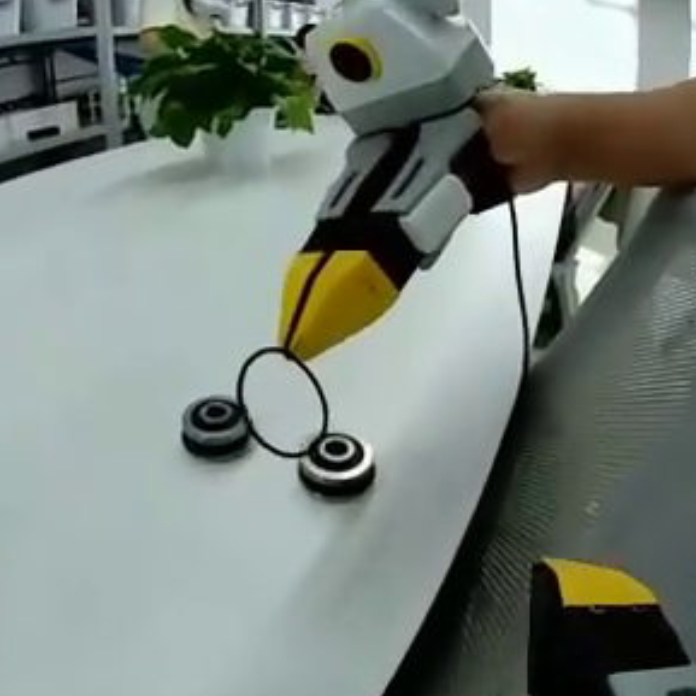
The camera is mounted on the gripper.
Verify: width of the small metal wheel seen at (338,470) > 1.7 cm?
Yes
